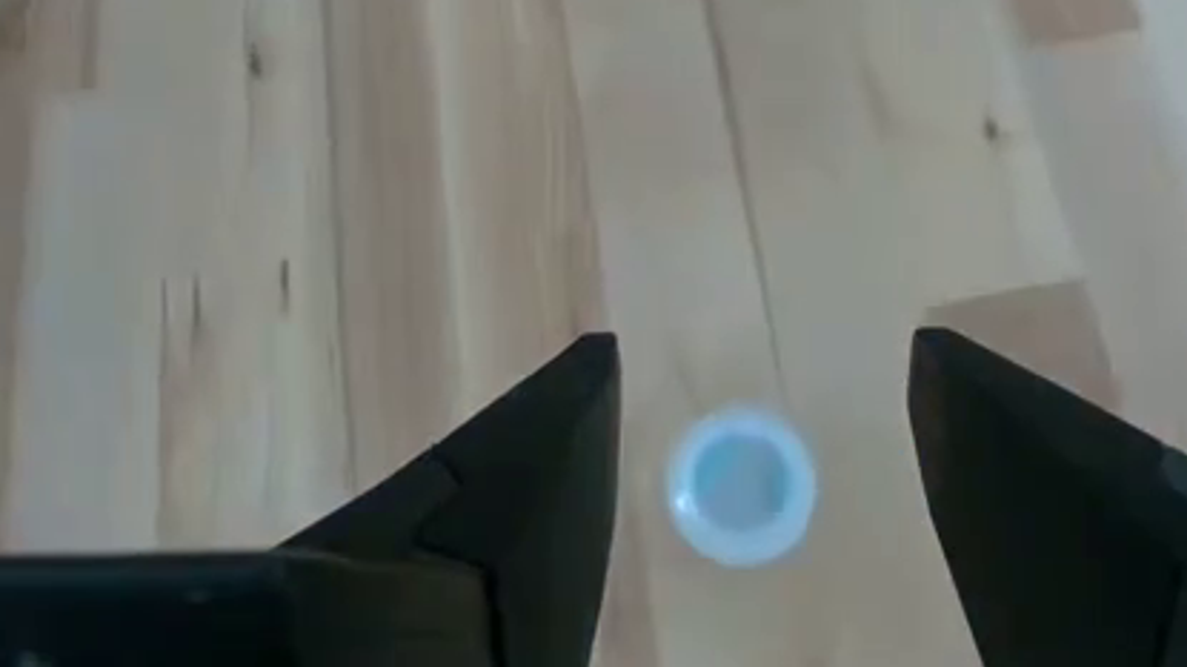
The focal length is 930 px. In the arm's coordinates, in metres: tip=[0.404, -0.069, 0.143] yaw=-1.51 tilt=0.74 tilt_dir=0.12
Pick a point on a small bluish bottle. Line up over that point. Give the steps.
Small bluish bottle: at (745, 485)
Where the gripper would land: (751, 468)
Error right in the picture ≈ -0.002 m
Error up in the picture ≈ -0.004 m
Picture right, in the arm's axes = (cos(yaw), sin(yaw)) = (cos(-1.51), sin(-1.51)) = (0.061, -0.998)
Picture up, in the arm's axes = (-sin(yaw), cos(yaw)) = (0.998, 0.061)
Move = error right × picture right + error up × picture up = -0.002 × (0.061, -0.998) + (-0.004) × (0.998, 0.061) = (-0.004, 0.002) m
Target = tip + move = (0.404, -0.069) + (-0.004, 0.002) = (0.400, -0.067) m
Distance to move = √((-0.004)² + 0.002²) = 0.004 m
Lined up to begin with (within 0.02 m)? 0.004 < 0.02, so yes
